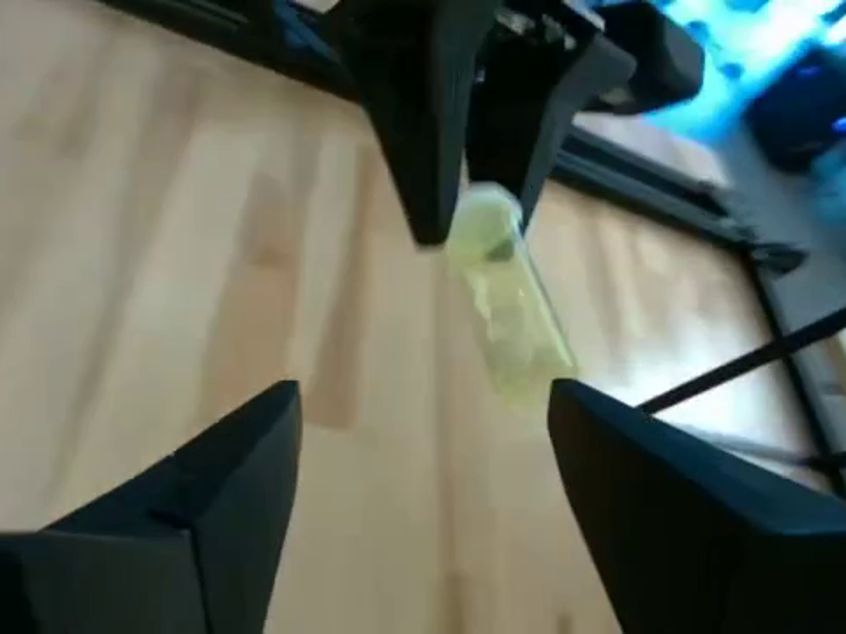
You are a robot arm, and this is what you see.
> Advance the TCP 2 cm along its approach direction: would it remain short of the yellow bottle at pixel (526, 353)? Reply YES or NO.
YES
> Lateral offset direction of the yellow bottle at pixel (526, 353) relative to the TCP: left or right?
right
